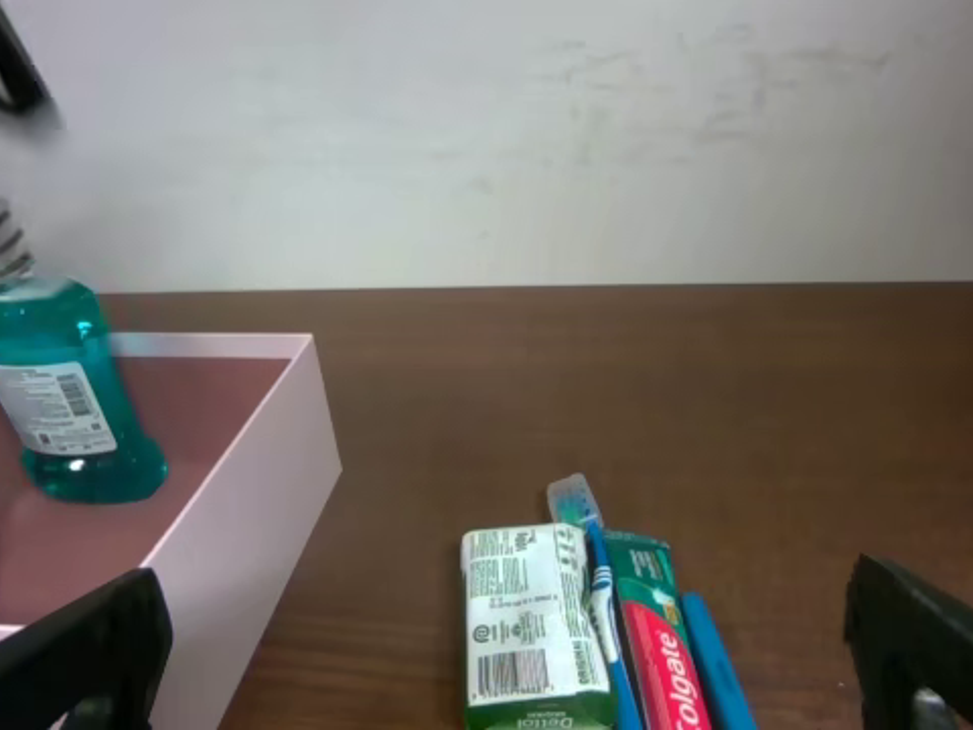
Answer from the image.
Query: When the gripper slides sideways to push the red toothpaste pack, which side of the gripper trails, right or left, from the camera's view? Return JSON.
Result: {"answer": "left"}
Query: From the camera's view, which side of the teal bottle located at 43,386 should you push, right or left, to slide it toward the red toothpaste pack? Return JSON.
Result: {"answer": "left"}
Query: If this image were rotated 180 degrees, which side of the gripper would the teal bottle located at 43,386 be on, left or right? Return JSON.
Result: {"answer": "right"}
